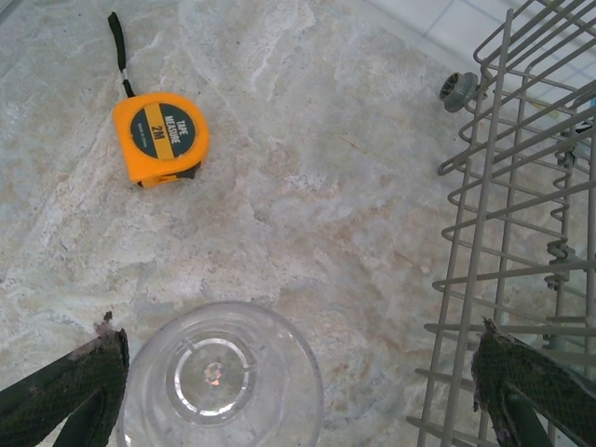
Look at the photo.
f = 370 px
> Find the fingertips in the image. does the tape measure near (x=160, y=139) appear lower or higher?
In the image, the tape measure near (x=160, y=139) appears higher than the fingertips.
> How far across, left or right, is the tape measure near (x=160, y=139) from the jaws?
Estimate: 9.1 cm left.
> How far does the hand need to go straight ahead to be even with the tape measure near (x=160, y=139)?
16.7 cm forward.
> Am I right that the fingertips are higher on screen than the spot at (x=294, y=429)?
Yes.
